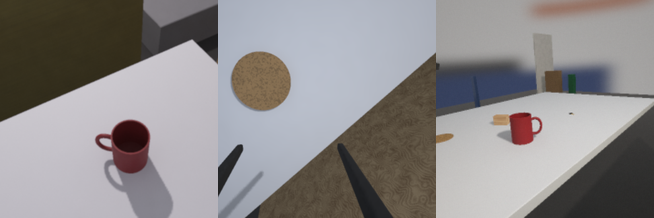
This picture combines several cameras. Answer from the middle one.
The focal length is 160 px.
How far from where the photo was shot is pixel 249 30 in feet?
0.740

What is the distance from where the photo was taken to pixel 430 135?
15.36 inches

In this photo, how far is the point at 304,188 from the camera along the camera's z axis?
1.724 ft

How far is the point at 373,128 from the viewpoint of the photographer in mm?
517

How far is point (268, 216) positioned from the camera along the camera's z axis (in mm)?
539

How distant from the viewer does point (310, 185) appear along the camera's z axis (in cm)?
51.5

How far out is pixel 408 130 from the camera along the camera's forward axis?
0.435 m

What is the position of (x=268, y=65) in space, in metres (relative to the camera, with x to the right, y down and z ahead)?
(-0.092, -0.068, 0.243)

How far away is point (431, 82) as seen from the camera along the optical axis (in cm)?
50.3

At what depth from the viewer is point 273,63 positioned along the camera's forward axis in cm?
24.4
